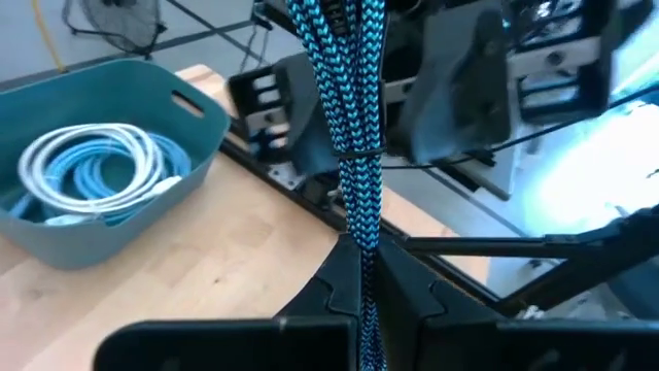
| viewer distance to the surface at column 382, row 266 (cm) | 8 |
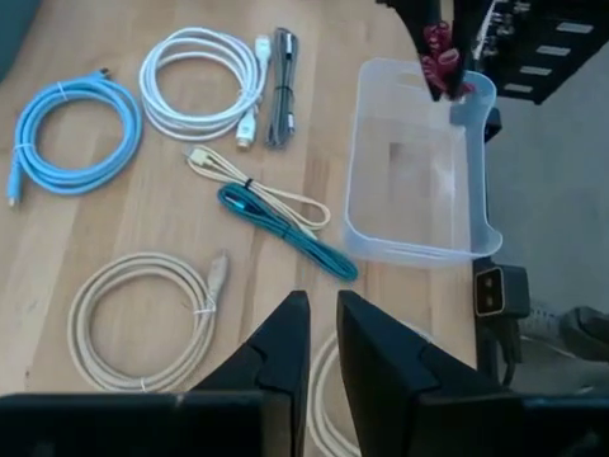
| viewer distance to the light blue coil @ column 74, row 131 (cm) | 45 |
